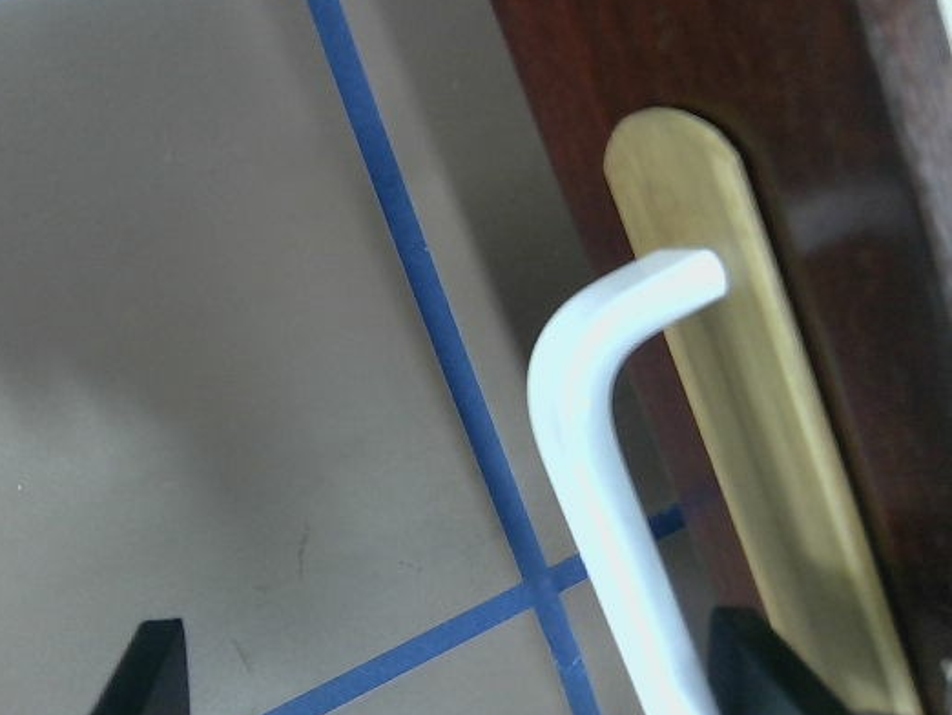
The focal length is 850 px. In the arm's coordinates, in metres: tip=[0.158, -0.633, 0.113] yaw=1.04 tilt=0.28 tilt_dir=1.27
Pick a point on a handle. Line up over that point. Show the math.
Handle: at (584, 343)
Spot straight below the gripper: (319, 492)
Error right in the picture ≈ 0.014 m
Error up in the picture ≈ 0.057 m
Picture right, in the arm's axes = (cos(yaw), sin(yaw)) = (cos(1.04), sin(1.04)) = (0.506, 0.862)
Picture up, in the arm's axes = (-sin(yaw), cos(yaw)) = (-0.862, 0.506)
Move = error right · picture right + error up · picture up = 0.014 · (0.506, 0.862) + 0.057 · (-0.862, 0.506) = (-0.042, 0.041) m
New position = tip + move = (0.158, -0.633) + (-0.042, 0.041) = (0.116, -0.592) m
Length of the move = √((-0.042)² + 0.041²) = 0.059 m
Lined up to begin with (within 0.02 m)? 0.059 ≥ 0.02, so no
